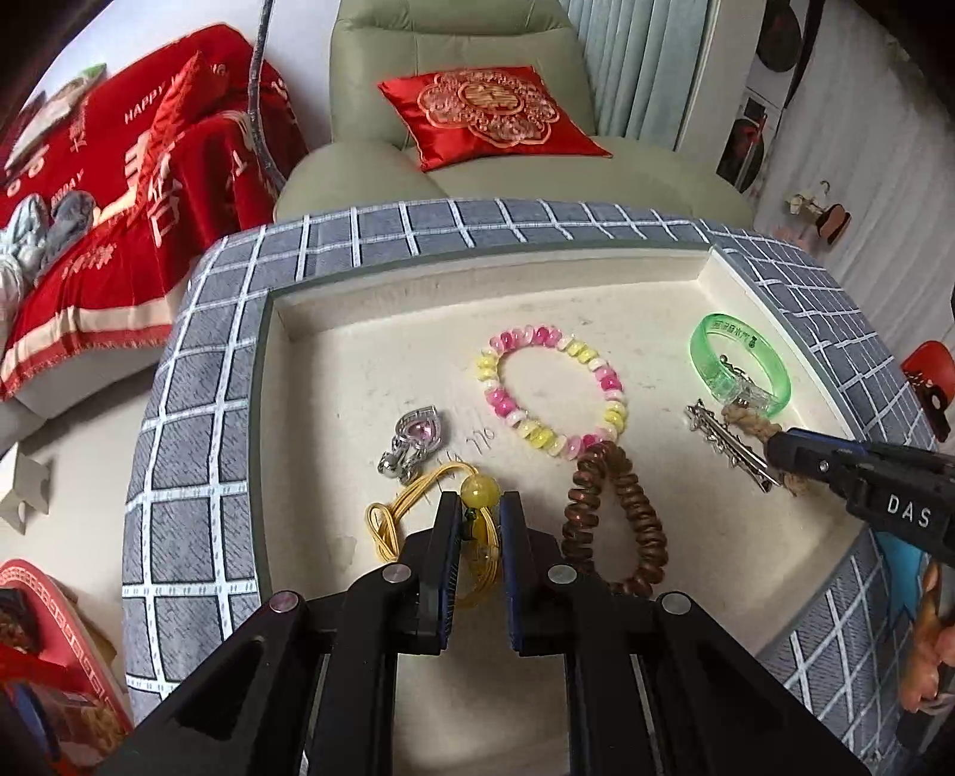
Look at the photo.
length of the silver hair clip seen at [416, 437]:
3.3 centimetres
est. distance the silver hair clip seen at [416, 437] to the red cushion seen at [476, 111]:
73.9 centimetres
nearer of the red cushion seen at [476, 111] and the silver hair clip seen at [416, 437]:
the silver hair clip
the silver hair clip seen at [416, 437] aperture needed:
1.7 centimetres
